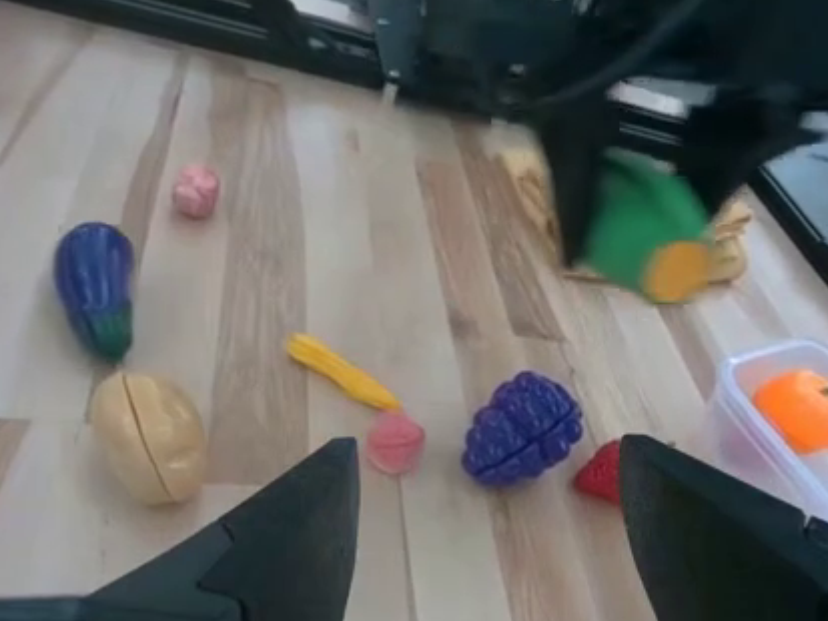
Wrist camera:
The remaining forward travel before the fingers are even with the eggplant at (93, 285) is 197mm.
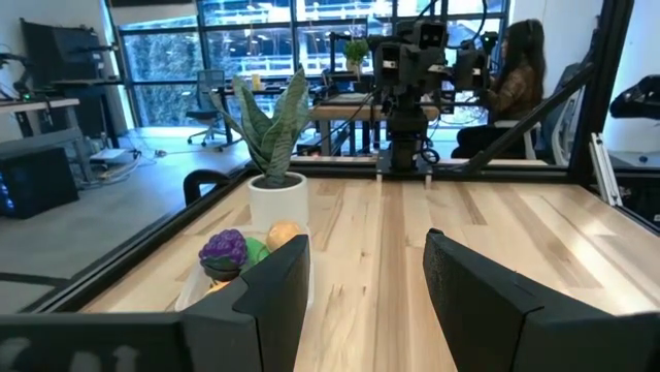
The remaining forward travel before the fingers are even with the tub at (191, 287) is 173mm.
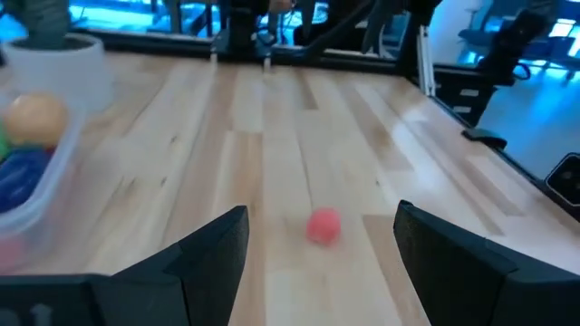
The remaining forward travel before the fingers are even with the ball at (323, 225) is 106mm.
